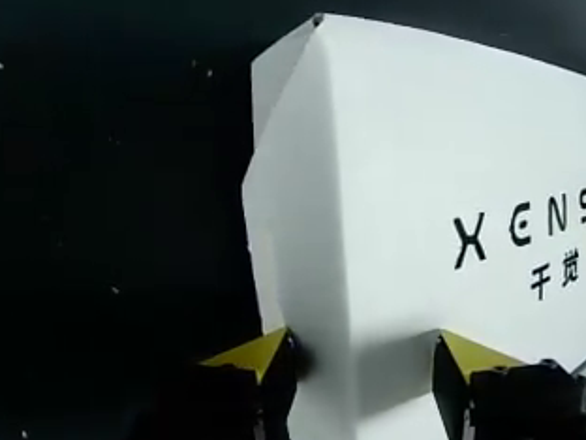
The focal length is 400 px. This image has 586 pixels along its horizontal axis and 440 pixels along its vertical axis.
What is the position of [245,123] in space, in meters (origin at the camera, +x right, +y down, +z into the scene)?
(-0.015, -0.030, 0.120)

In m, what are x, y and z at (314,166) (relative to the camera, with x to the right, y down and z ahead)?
(0.005, -0.013, 0.094)

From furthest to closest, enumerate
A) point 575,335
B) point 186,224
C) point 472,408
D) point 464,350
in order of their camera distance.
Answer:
point 575,335
point 186,224
point 464,350
point 472,408

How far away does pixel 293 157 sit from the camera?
3.92 inches

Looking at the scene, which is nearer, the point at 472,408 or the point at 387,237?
the point at 472,408

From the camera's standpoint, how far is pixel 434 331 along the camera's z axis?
0.107 m

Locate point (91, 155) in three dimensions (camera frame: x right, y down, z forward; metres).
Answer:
(-0.059, -0.017, 0.103)

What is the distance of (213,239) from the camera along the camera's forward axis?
0.121m

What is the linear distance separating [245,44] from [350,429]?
119mm

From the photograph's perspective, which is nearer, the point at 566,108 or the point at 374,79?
the point at 374,79

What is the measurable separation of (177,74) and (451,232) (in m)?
0.092

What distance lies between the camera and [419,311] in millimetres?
103

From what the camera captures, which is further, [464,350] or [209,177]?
[209,177]

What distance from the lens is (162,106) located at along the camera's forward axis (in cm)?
10.9

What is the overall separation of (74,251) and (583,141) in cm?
19.7

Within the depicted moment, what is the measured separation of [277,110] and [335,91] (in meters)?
0.020

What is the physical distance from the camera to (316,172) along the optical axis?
9.4cm

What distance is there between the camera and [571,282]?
139 millimetres

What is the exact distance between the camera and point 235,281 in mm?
125

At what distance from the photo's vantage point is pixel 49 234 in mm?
100

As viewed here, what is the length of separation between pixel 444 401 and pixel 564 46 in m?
0.222

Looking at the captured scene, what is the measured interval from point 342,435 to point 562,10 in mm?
262

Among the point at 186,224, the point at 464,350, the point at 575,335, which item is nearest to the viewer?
the point at 464,350
